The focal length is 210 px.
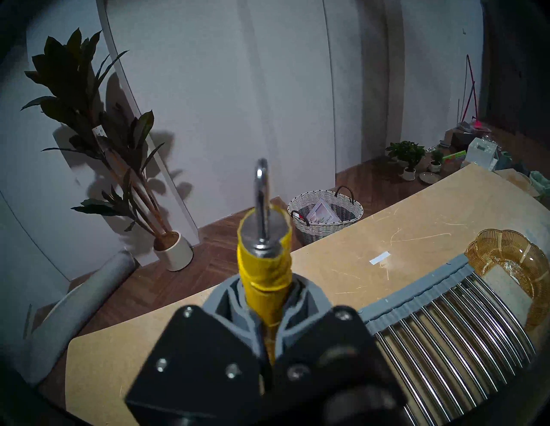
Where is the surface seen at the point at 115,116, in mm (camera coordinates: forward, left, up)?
(1000, 833, 513)

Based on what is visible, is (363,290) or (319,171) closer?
(363,290)

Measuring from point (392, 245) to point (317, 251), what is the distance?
0.495 feet

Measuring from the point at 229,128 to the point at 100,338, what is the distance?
1.44 m

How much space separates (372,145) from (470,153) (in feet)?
2.99

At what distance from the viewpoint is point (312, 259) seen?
1.351 feet

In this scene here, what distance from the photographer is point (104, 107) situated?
0.97 m

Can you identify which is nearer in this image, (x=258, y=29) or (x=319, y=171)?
(x=258, y=29)

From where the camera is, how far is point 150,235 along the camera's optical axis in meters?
1.46

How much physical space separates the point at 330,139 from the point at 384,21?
47.29 inches

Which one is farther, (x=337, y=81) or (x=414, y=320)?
(x=337, y=81)

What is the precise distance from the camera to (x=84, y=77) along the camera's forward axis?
751mm

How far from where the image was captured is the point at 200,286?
132.8 centimetres

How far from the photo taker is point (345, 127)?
1.86 metres

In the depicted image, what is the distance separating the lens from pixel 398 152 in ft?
5.85

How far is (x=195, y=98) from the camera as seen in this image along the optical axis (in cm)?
131.4

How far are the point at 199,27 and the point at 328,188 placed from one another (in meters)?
1.58

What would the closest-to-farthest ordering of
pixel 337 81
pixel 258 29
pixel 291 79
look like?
pixel 258 29 < pixel 291 79 < pixel 337 81

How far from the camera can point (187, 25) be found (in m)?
1.07

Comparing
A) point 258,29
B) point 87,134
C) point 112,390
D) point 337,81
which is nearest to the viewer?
point 112,390

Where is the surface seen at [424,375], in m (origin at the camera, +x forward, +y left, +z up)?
(0.164, -0.154, -0.164)

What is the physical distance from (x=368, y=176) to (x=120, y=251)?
2275 mm

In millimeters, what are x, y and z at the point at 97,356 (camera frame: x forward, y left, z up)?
(312, 330, -276)
